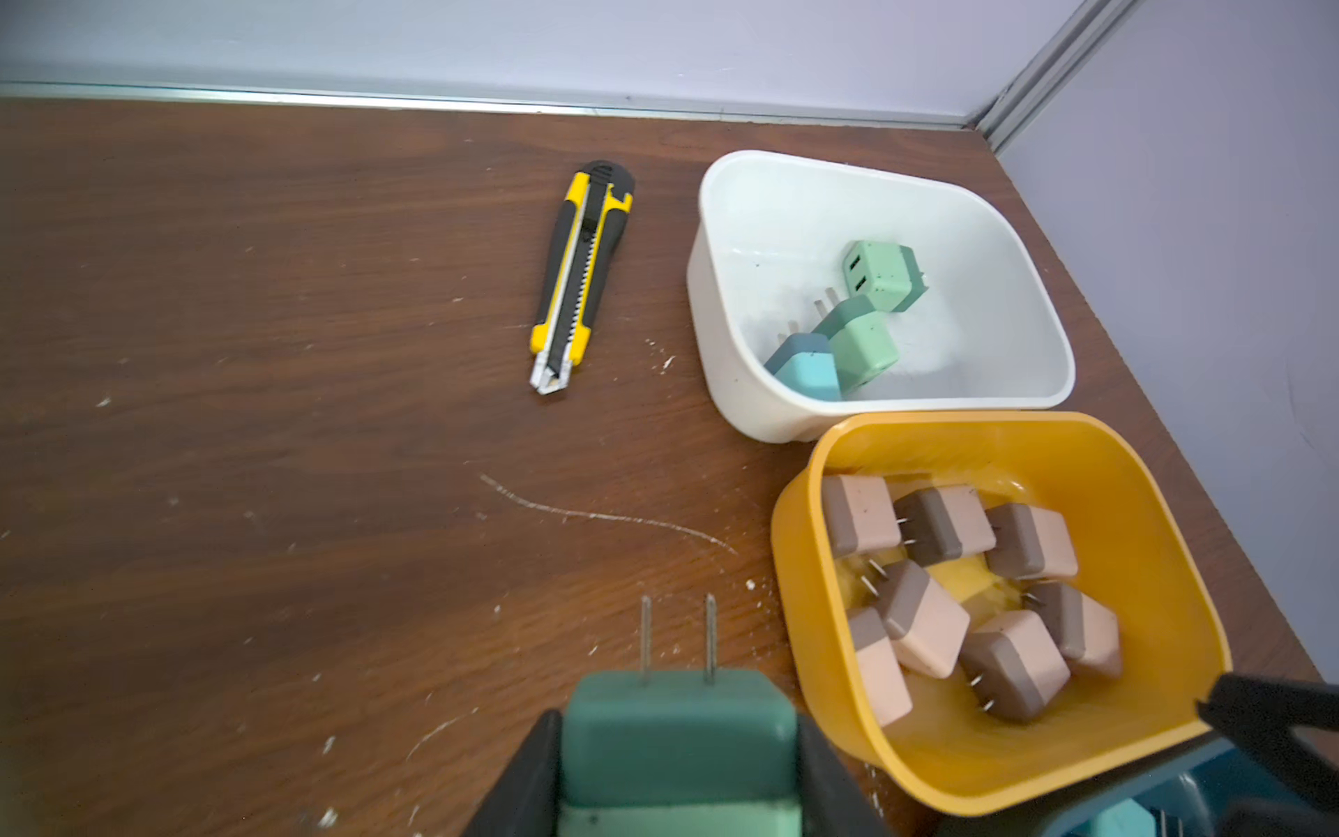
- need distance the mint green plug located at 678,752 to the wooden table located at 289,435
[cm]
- Straight line: 23.8 cm.
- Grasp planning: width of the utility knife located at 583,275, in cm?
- Somewhere near 3.5 cm.
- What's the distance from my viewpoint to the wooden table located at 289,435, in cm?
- Looks like 22.0 cm.
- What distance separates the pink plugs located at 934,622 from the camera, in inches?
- Roughly 9.7 in.
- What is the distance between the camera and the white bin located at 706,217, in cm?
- I'd say 25.2 cm.
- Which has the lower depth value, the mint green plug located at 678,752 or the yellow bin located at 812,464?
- It looks like the mint green plug is nearer.
